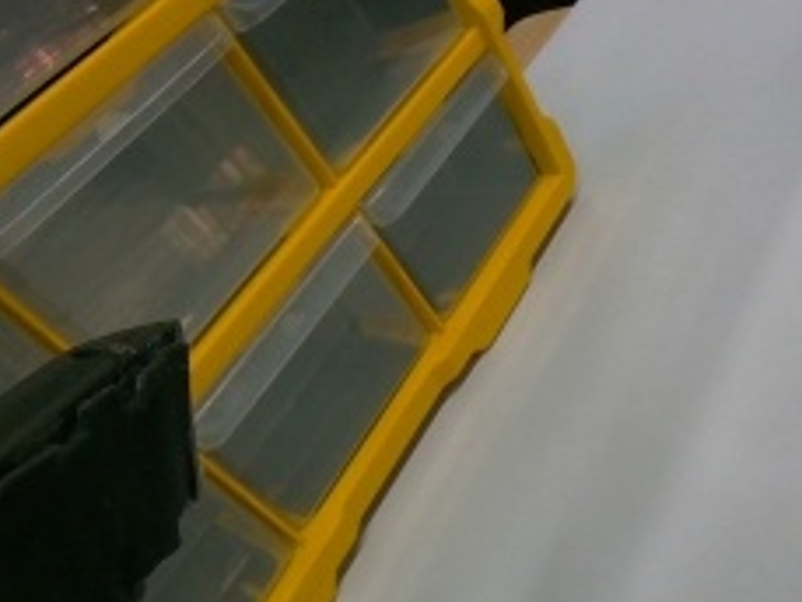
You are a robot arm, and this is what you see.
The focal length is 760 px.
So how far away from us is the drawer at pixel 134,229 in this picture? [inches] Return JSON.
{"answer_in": 10.3}
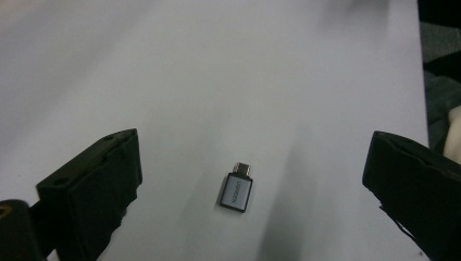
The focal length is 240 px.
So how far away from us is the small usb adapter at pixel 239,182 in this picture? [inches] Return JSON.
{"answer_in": 5.2}
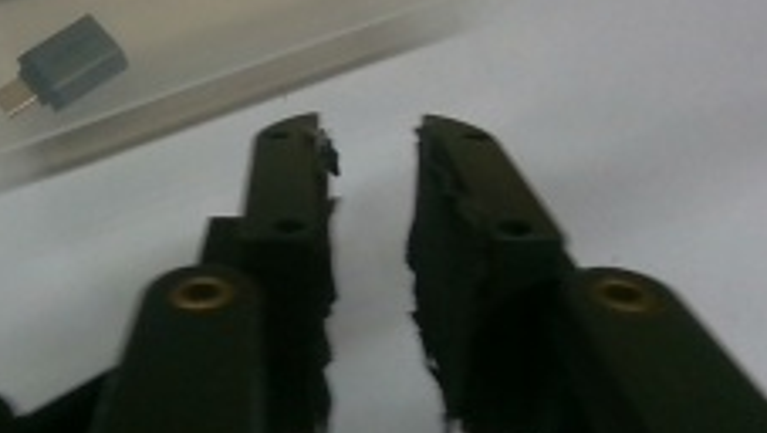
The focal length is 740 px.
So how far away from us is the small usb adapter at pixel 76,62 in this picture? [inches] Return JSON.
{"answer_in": 5.7}
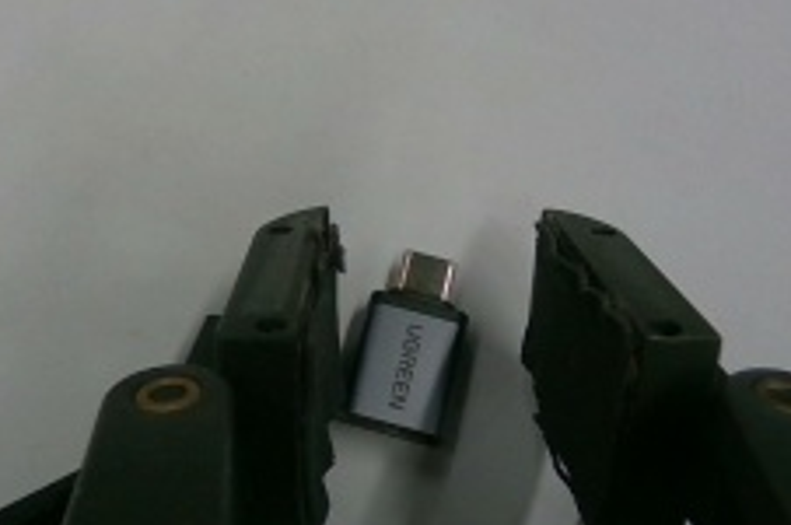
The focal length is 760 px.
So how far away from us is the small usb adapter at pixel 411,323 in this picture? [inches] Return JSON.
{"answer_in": 4.2}
